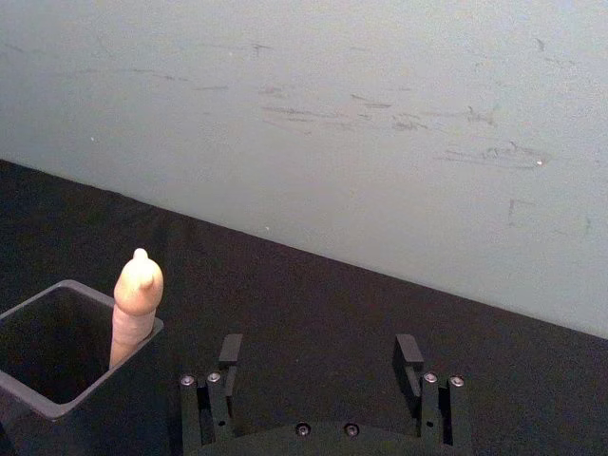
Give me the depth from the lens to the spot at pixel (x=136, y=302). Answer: 13.3 centimetres
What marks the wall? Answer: Dark scuffs and scratches
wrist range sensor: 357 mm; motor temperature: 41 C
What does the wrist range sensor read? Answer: The wrist range sensor reads 357 mm.
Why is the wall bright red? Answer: It isn't; the wall is grey.
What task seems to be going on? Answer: Maybe picking from or placing into a bin
